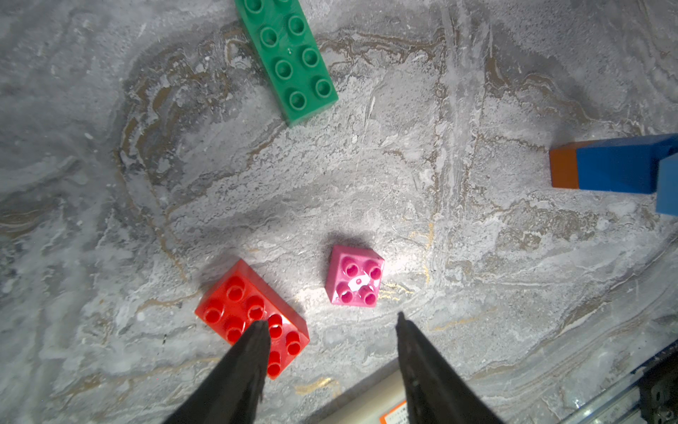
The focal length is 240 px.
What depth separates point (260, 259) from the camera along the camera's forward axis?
0.156m

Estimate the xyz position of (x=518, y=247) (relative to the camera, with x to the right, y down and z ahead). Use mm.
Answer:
(162, 38, 207)

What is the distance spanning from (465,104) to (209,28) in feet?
0.585

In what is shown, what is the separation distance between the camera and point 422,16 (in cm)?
16.4

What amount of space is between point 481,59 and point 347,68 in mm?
107

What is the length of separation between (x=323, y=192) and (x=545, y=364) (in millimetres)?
273

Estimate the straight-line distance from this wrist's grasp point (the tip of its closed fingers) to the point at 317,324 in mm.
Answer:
83

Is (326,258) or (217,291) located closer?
(217,291)

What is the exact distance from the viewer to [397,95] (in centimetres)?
16.6

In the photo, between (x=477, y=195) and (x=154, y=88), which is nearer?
(x=154, y=88)

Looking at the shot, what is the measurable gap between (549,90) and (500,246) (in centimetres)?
12.9

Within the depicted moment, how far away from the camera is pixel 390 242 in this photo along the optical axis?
177mm

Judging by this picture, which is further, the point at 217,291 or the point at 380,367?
the point at 380,367

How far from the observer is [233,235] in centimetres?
15.0

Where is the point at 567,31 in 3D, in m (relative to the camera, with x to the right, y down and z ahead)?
(0.193, -0.130, 0.195)

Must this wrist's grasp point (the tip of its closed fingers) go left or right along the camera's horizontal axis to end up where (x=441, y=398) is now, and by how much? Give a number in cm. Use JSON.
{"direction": "right", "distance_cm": 3.0}

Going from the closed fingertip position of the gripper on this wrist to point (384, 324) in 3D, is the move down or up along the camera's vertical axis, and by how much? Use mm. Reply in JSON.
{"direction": "down", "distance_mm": 39}

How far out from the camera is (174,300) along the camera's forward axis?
0.146 meters

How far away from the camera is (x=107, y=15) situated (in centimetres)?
12.3

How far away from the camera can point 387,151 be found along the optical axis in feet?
0.555

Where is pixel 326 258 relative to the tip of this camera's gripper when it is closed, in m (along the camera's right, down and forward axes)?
(-0.006, -0.012, 0.072)

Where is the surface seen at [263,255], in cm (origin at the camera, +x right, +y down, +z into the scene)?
(-4.7, 3.4, 15.6)

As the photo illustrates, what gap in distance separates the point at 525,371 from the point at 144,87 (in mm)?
368

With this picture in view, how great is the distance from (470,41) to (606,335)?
12.36 inches

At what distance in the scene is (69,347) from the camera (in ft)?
0.442
